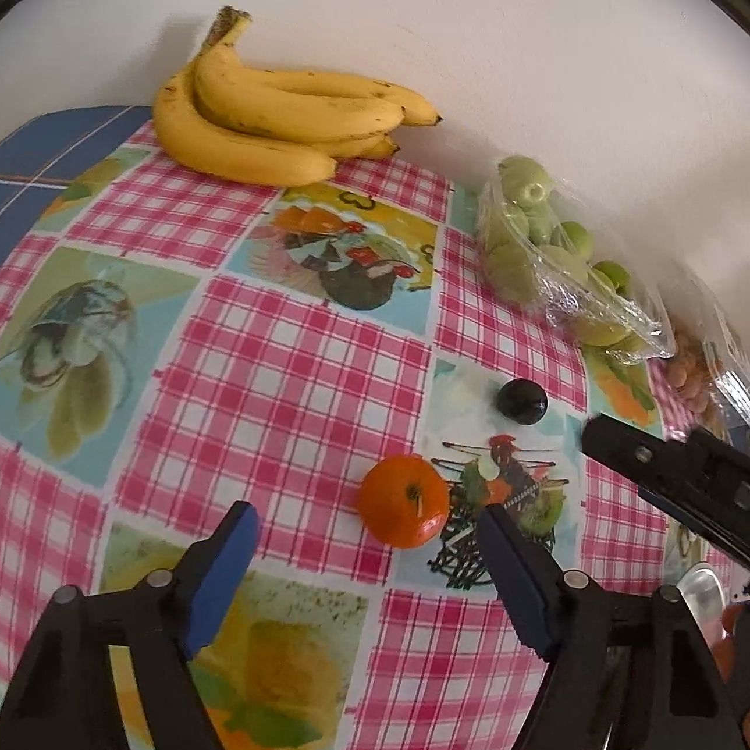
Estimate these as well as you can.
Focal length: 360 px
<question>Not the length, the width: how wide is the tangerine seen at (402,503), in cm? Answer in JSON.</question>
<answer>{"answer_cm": 3.5}</answer>
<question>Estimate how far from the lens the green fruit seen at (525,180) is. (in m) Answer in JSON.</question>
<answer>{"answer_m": 0.201}</answer>
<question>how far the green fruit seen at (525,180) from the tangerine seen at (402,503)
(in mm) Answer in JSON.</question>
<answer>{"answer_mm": 236}</answer>
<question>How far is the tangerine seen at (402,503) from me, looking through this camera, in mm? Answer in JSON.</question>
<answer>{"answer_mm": 129}</answer>
